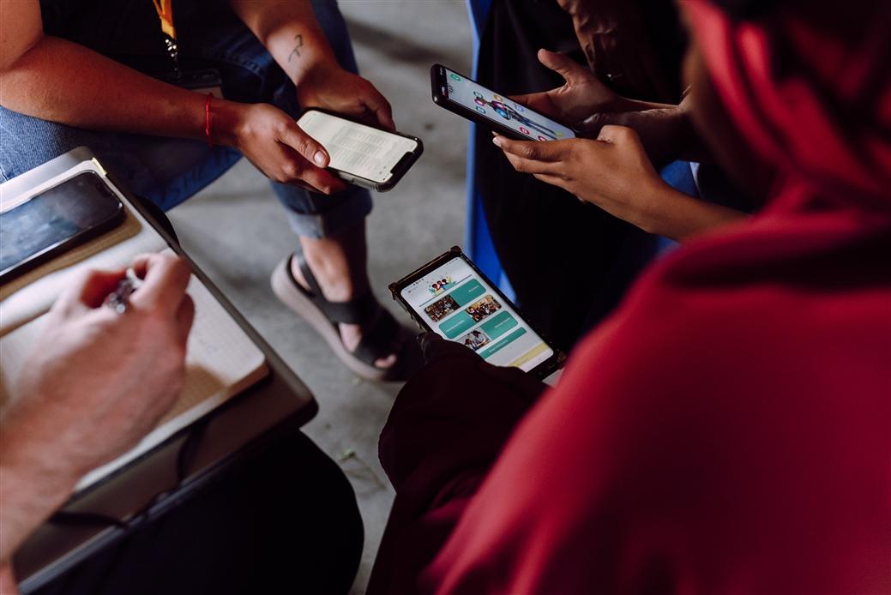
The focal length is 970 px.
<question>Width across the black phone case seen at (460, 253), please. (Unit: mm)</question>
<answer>67 mm</answer>
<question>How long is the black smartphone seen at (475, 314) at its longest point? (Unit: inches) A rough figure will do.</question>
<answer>6 in</answer>
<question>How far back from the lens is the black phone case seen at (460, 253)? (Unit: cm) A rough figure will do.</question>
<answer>88 cm</answer>
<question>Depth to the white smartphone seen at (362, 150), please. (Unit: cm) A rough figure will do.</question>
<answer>94 cm</answer>
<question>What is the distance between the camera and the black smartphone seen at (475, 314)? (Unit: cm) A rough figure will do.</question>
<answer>85 cm</answer>
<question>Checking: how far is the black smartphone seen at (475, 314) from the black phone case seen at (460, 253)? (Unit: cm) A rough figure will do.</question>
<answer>6 cm</answer>
